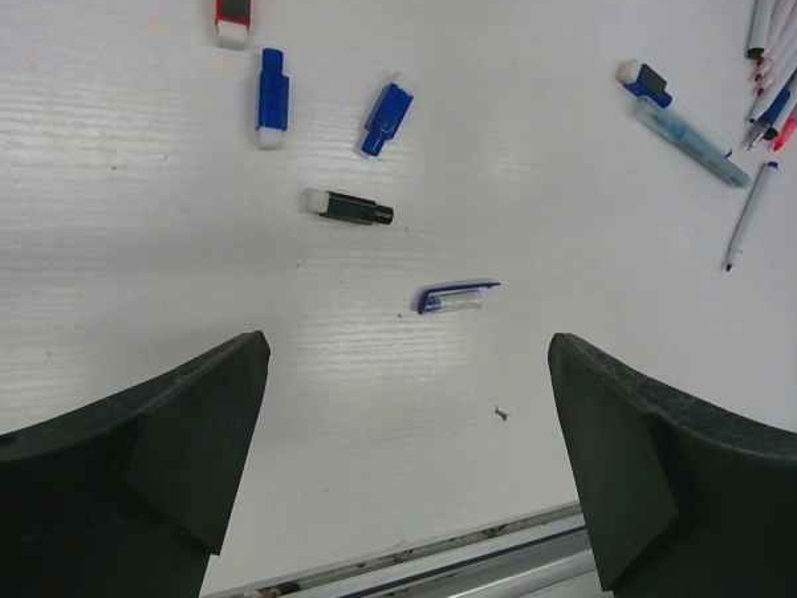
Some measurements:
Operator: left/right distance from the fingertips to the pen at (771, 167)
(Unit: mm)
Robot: 259 millimetres to the right
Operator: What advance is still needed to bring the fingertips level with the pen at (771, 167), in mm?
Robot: Roughly 224 millimetres
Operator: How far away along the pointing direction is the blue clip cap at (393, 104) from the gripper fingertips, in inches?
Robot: Roughly 5.3 inches
